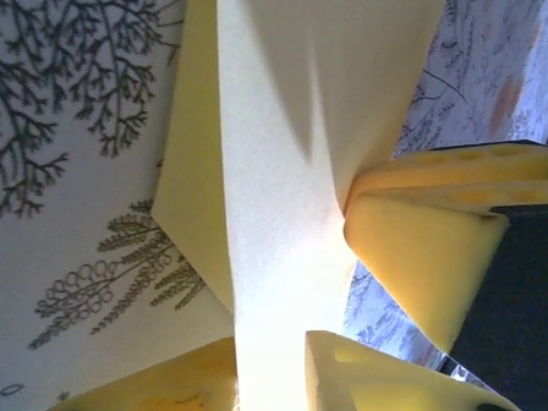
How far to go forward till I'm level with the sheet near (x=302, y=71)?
31 millimeters.
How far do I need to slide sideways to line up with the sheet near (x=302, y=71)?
Maybe 5 millimeters to the right.
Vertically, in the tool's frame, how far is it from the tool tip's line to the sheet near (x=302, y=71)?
A correction of 49 millimeters up.
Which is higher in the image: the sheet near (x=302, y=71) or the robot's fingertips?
The sheet near (x=302, y=71) is higher in the image.
